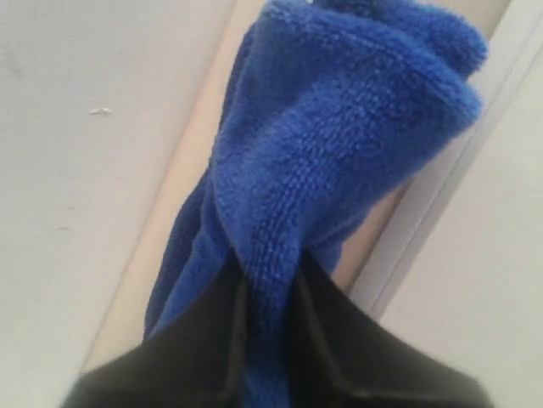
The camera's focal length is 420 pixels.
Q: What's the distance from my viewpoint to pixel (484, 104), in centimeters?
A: It's about 14.2 centimetres away.
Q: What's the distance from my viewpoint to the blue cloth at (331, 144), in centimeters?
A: It's about 9.8 centimetres away.
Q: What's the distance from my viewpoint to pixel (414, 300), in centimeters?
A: It's about 15.8 centimetres away.
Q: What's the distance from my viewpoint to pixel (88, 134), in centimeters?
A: It's about 16.9 centimetres away.
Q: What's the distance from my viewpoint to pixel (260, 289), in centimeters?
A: It's about 10.1 centimetres away.
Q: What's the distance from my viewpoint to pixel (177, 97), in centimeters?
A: It's about 19.7 centimetres away.
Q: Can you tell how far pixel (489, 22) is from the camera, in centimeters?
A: 14.0 centimetres.
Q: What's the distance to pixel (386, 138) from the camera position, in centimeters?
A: Somewhere near 9.8 centimetres.
